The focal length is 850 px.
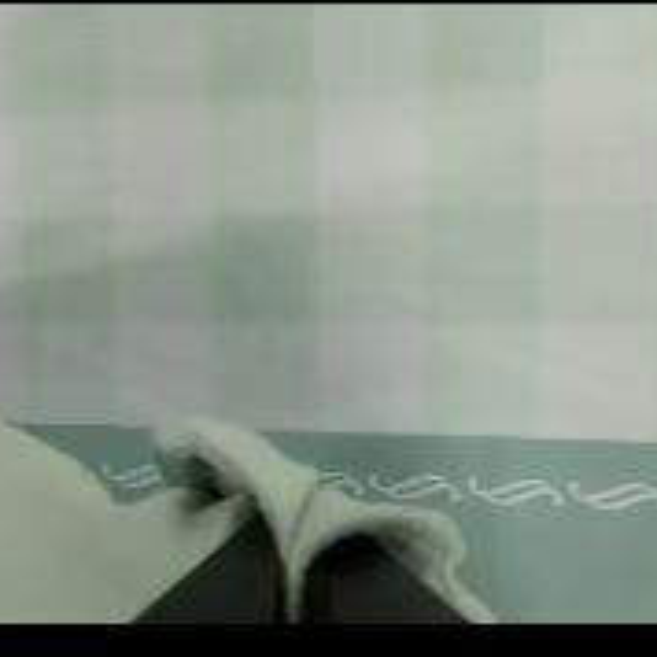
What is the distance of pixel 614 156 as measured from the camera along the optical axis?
293mm

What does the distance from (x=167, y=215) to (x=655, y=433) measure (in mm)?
192

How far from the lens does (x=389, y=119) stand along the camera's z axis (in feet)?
1.00

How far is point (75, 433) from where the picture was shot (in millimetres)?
333

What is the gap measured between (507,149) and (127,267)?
14.8 cm

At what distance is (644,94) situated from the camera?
0.952ft

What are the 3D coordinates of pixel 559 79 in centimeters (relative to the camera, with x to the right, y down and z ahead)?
(7.8, -8.4, 29.5)

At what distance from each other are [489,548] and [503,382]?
60mm

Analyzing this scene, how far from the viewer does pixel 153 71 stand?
32.0 cm

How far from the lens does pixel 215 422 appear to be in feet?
1.06

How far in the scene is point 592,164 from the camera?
294 mm

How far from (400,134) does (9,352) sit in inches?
6.94

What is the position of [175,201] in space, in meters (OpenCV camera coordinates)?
(-0.058, -0.048, 0.321)

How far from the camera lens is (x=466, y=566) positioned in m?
0.30

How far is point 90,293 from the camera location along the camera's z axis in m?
0.33

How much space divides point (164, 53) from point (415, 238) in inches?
4.62

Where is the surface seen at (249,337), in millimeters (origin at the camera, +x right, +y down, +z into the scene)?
(-30, 4, 319)

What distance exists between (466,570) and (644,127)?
0.16 meters
